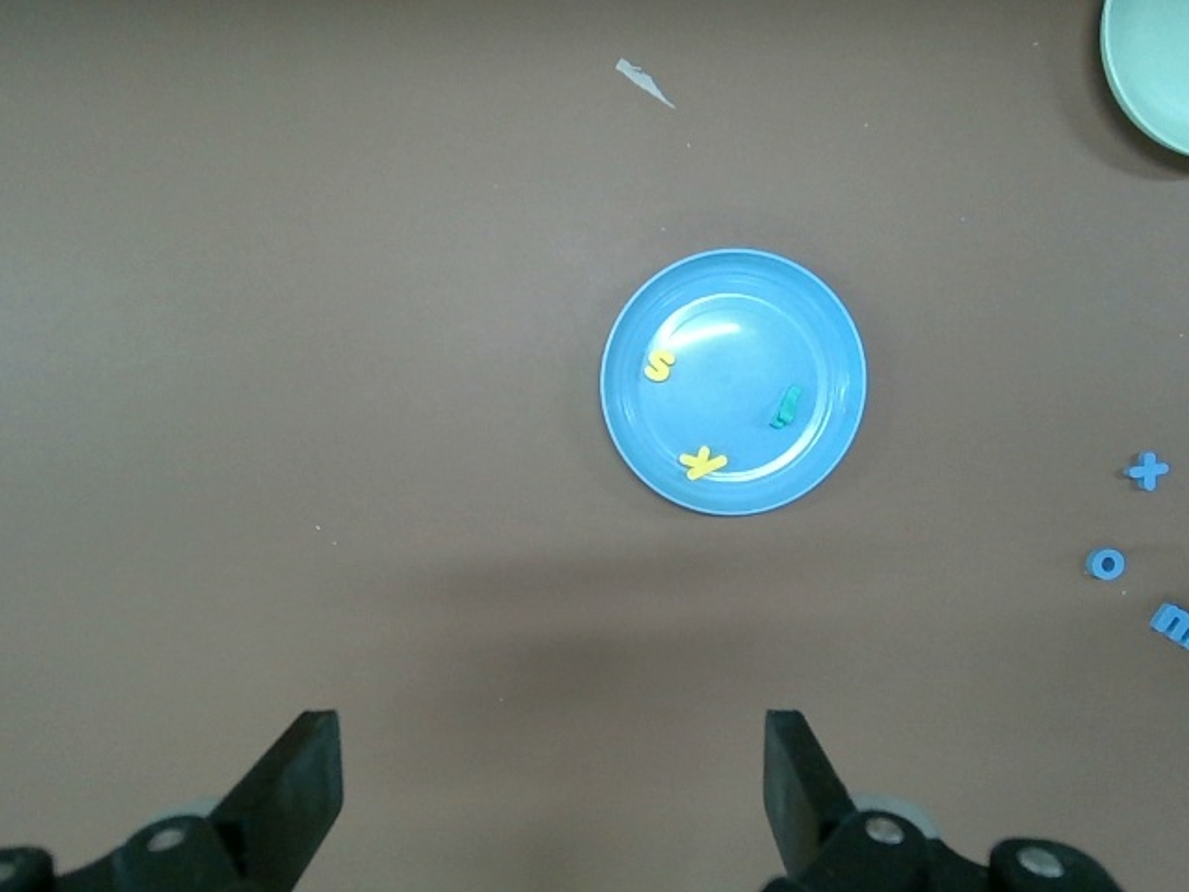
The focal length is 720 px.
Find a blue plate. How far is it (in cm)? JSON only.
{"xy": [732, 357], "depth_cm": 55.2}
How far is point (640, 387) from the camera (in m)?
0.55
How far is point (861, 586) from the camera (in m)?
0.57
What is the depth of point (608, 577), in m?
0.57
